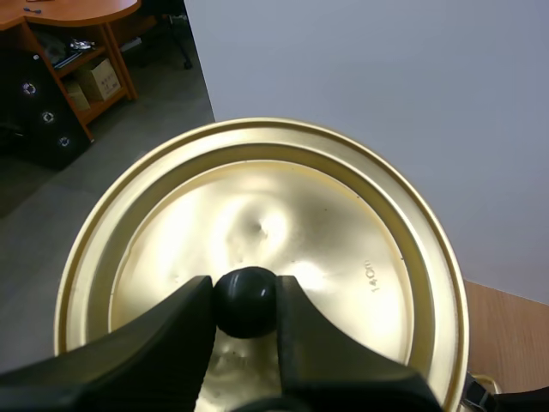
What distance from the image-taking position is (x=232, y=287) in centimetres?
12.1

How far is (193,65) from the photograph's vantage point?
2.731 metres

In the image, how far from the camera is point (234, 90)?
43.0 centimetres

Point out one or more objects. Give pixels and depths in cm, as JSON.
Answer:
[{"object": "round gold lid", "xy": [344, 231], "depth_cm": 14.6}]

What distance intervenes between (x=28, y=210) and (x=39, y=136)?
0.426 metres

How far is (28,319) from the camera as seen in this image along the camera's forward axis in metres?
1.280

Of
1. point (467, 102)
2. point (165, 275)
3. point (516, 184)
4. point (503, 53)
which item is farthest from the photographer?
point (516, 184)

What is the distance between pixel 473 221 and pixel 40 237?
1.790 m

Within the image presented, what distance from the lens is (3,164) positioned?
1.950 metres

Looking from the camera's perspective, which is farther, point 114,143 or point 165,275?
point 114,143

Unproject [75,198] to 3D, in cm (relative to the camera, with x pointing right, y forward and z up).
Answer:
(-107.2, 172.8, 3.5)

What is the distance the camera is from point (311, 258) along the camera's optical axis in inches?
5.76

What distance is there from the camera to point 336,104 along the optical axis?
38.8 cm

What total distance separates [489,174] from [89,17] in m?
1.811

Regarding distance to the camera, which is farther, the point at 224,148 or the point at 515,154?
the point at 515,154

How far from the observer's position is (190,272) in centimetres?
14.6

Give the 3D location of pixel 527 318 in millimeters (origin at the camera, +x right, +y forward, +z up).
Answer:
(361, 481, -164)

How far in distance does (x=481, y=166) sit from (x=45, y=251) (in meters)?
1.739
